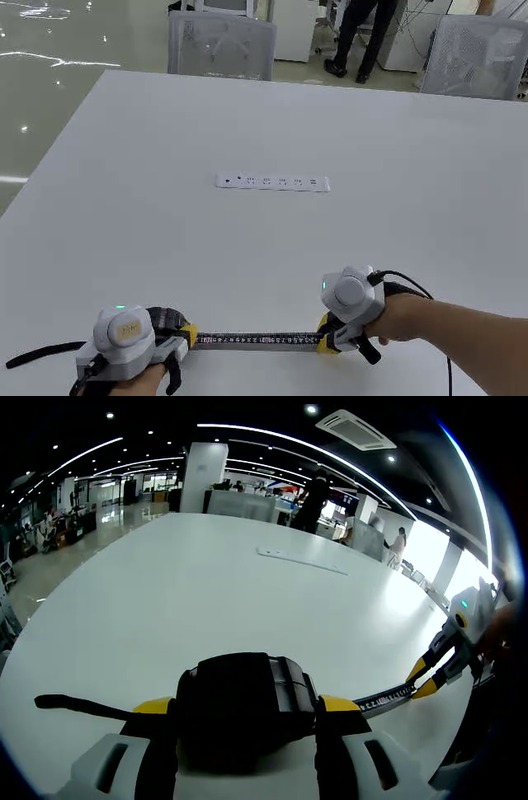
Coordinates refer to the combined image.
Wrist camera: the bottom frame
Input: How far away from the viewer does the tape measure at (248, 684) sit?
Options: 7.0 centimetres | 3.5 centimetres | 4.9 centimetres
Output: 7.0 centimetres
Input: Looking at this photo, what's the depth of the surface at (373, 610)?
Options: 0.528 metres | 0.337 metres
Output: 0.337 metres
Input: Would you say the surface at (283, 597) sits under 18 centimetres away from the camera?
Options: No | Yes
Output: No
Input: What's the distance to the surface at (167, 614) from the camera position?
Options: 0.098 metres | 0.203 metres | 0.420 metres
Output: 0.203 metres
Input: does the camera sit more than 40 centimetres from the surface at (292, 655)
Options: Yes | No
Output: No
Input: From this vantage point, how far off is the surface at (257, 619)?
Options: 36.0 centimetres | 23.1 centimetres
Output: 23.1 centimetres
